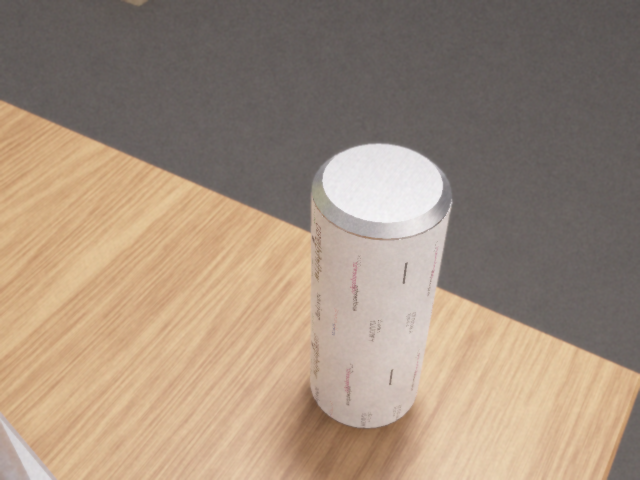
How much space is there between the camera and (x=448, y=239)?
1.457m

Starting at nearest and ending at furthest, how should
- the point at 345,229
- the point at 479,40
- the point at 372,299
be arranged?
the point at 345,229
the point at 372,299
the point at 479,40

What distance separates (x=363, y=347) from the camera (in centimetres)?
32.0

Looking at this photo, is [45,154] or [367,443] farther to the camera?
[45,154]

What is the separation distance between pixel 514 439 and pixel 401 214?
0.489 feet

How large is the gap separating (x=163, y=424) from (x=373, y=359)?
0.370ft

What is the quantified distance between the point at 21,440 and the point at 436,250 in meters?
0.206

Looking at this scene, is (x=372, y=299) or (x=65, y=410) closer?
(x=372, y=299)

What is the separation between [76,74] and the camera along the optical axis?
6.013 ft

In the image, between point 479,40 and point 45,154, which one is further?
point 479,40

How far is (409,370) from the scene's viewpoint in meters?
0.341

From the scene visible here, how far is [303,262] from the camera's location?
0.445m

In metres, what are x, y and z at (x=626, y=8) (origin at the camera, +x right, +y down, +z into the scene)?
(0.829, -0.626, 2.095)

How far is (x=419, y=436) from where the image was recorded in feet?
1.200

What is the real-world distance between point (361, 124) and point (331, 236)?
1448 millimetres

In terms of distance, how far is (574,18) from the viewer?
2.053 m

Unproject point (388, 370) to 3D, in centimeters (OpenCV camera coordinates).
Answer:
(2.9, 5.6, 33.2)

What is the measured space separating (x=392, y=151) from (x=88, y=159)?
0.273 meters

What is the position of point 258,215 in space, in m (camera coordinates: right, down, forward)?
(-0.037, -0.015, 0.472)

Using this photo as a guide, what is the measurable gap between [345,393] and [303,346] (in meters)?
0.060

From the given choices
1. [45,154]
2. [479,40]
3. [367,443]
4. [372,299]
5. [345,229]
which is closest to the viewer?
[345,229]

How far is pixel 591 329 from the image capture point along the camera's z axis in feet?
4.292

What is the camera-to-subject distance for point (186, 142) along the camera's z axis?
1655 millimetres
